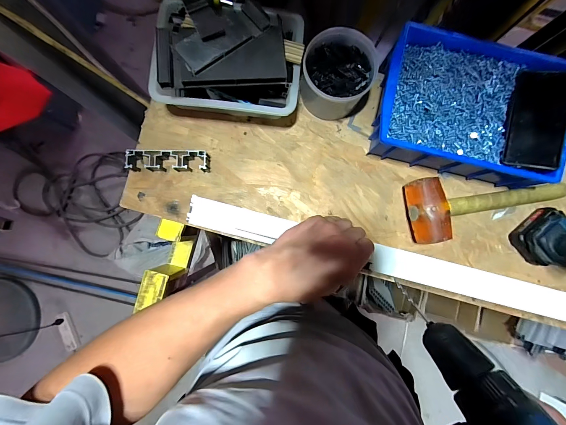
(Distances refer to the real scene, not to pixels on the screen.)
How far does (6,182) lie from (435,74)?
1966mm

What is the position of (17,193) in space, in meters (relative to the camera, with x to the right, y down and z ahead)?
(-1.393, -0.098, 1.402)

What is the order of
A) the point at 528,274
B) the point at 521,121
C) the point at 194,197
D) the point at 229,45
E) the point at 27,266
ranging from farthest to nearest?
the point at 27,266 > the point at 528,274 > the point at 521,121 > the point at 229,45 > the point at 194,197

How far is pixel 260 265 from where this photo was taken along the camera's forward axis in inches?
11.02

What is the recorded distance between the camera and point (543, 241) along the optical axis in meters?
0.437

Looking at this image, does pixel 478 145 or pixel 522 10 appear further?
pixel 522 10

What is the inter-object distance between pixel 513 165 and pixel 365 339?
1.190 feet

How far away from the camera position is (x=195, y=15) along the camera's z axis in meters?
0.393

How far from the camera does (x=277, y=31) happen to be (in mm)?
413

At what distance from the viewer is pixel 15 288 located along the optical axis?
133.3 cm

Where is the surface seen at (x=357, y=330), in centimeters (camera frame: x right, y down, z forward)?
(10.6, 16.9, 38.2)

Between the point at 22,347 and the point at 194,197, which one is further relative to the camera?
the point at 22,347

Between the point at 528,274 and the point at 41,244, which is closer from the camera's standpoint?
the point at 528,274

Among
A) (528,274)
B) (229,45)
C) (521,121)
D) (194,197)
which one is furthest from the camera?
(528,274)

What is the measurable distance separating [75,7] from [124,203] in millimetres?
1267

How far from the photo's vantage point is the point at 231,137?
1.610ft

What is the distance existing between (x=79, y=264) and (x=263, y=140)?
1.400 meters

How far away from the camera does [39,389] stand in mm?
230

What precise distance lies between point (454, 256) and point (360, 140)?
0.905 feet

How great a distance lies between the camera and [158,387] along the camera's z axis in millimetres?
259

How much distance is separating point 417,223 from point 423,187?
60 mm

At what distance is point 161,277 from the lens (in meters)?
0.486

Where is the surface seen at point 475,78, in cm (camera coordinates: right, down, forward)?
(32.4, -22.6, 44.9)
